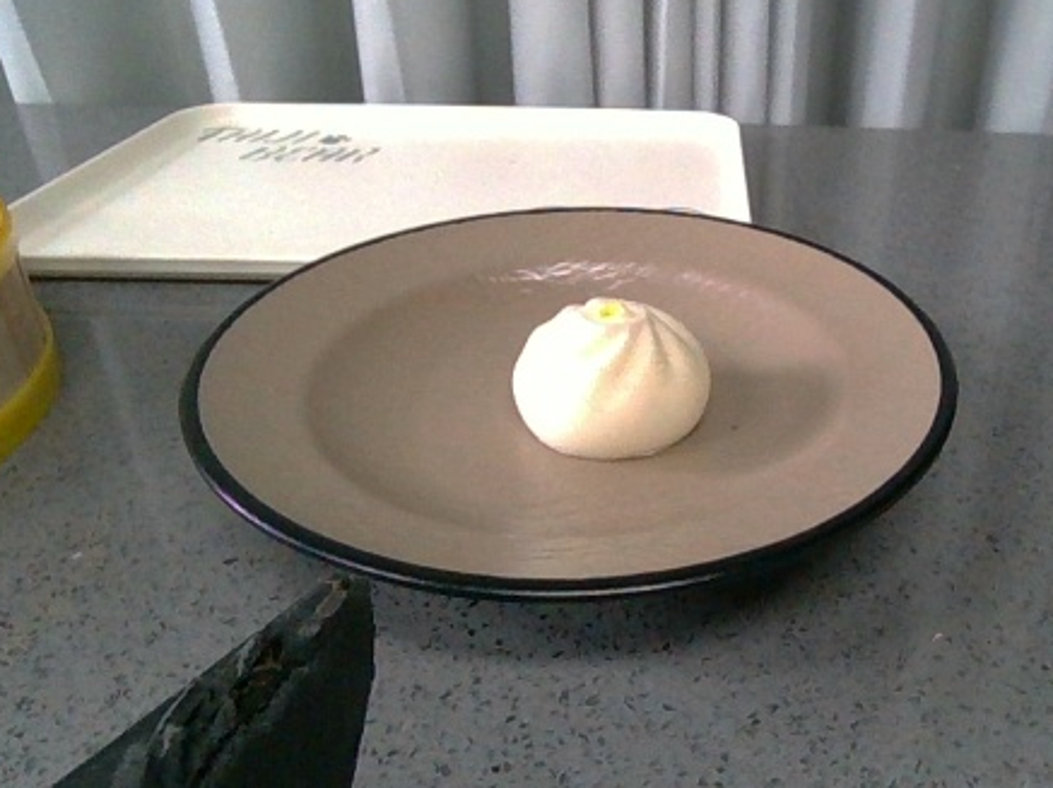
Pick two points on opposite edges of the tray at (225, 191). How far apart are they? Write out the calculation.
True size ≈ 38.4 cm
Edge pixels: (37, 191), (745, 191)
Apparent size = 745 - 37 = 708 px
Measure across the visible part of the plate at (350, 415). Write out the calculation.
True size ≈ 21.0 cm
Edge pixels: (181, 404), (955, 404)
Apparent size = 955 - 181 = 774 px
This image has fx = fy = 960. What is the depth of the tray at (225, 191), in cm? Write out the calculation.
Distance = focal length * true size / apparent size = 960 * 38.4 / 708 = 52.1 cm
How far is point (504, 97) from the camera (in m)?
0.730
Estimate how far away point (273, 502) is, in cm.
22.6
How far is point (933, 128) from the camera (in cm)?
70.8
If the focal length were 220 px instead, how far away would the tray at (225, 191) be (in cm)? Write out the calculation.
Distance = focal length * true size / apparent size = 220 * 38.4 / 708 = 11.9 cm
